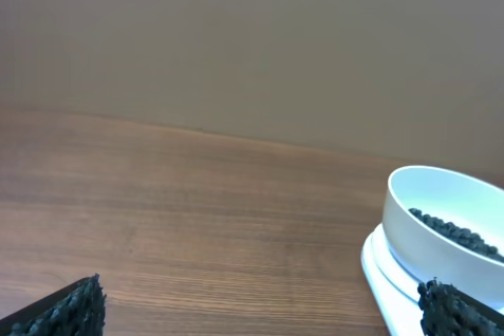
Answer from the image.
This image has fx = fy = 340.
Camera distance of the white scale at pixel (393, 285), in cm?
Looks like 32.3 centimetres.

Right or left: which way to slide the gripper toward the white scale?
My answer: right.

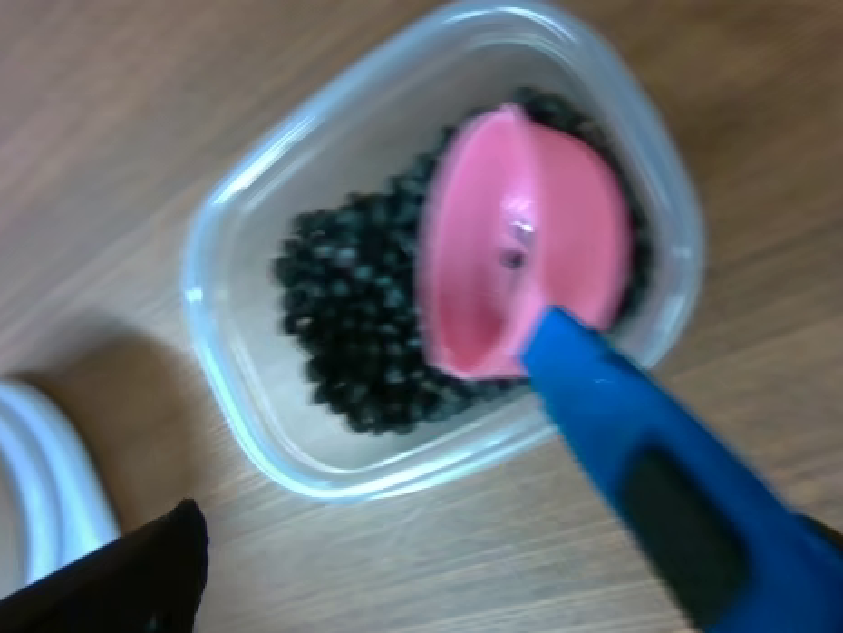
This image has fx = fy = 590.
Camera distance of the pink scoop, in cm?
Looks like 16.7 centimetres.

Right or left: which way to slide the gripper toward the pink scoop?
My answer: right.

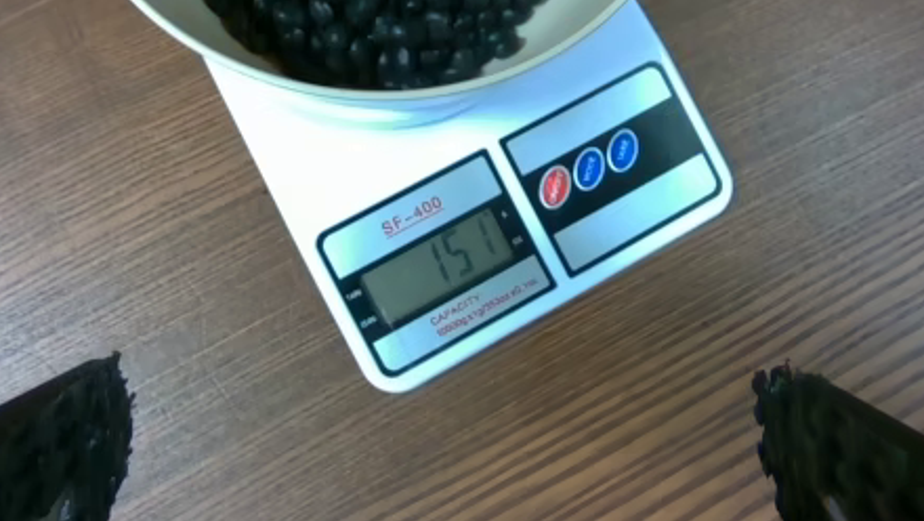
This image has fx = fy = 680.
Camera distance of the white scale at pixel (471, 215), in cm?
Looks like 24.3 centimetres.

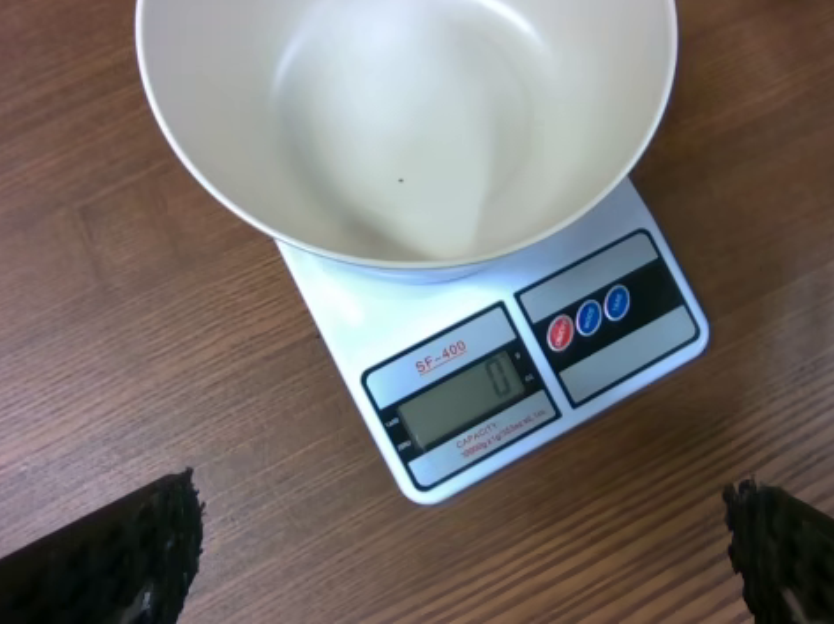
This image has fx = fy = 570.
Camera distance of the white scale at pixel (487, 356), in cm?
Looks like 24.2 centimetres.

